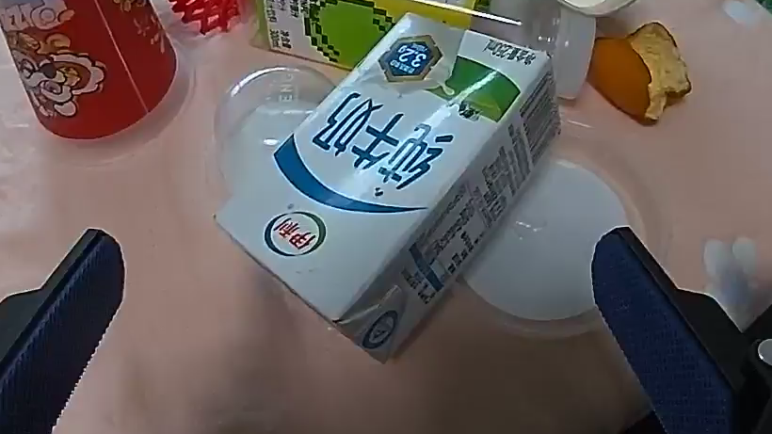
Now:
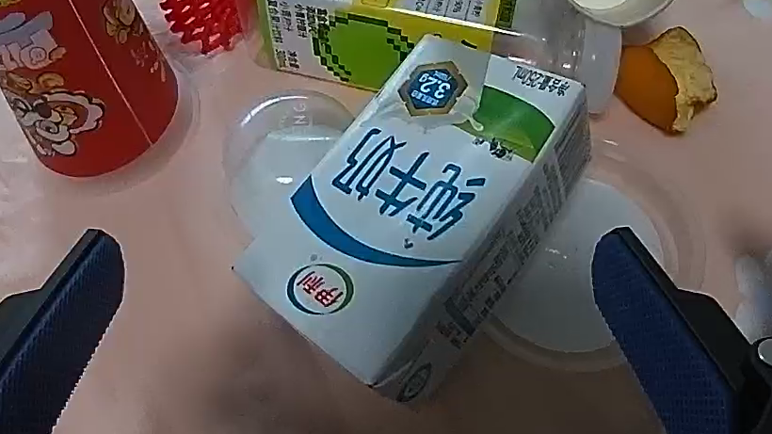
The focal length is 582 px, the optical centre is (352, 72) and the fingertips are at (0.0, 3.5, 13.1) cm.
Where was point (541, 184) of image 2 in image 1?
[507, 145]
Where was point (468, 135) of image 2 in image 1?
[439, 99]
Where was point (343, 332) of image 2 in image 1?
[313, 273]
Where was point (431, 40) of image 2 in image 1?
[412, 17]
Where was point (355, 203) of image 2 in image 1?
[332, 158]
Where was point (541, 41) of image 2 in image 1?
[517, 26]
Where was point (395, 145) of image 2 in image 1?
[373, 107]
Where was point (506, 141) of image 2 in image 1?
[475, 104]
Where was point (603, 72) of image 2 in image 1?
[576, 59]
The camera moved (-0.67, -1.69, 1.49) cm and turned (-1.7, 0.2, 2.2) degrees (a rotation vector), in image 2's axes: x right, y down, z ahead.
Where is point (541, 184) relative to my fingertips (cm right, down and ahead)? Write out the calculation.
Match in image 1: (507, 145)
Lens distortion: small
With the camera's turn undone = (507, 145) rotated by (1.7, -0.2, -2.2) degrees = (507, 122)
Disparity in y = 122 - 184 = -62 px
Pixels from centre = 122 - 72 = 50 px
Depth = (focal length · move down - pixels from centre · move ahead) / disparity = (582 · (-1.69) - 50 · 1.49) / (-62) = (-983.58 - 74.5) / (-62) = -1058.08 / (-62) = 17.1 cm
Right of the camera ≈ 5.9 cm
Down from the camera ≈ 3.4 cm
Offset = (right, down, depth) - fingertips = (5.9, 3.4, 17.1) - (0.0, 3.5, 13.1) = (5.9, -0.1, 4.0) cm
Would closing now pinch that exact spot? no
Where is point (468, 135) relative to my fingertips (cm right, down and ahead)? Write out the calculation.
Match in image 1: (439, 99)
Lens distortion: small
With the camera's turn undone = (439, 99) rotated by (1.7, -0.2, -2.2) degrees = (437, 78)
Disparity in y = 78 - 135 = -57 px
Pixels from centre = 78 - 72 = 6 px
Depth = (focal length · move down - pixels from centre · move ahead) / disparity = (582 · (-1.69) - 6 · 1.49) / (-57) = (-983.58 - 8.94) / (-57) = -992.52 / (-57) = 17.4 cm
Right of the camera = (x - centre x) · depth / focal length = (468 - 352) · 17.4 / 582 = 3.5 cm
Down from the camera = (y - centre y) · depth / focal length = (135 - 72) · 17.4 / 582 = 1.9 cm
Offset = (right, down, depth) - fingertips = (3.5, 1.9, 17.4) - (0.0, 3.5, 13.1) = (3.5, -1.6, 4.3) cm
Would closing now pinch that exact spot? no
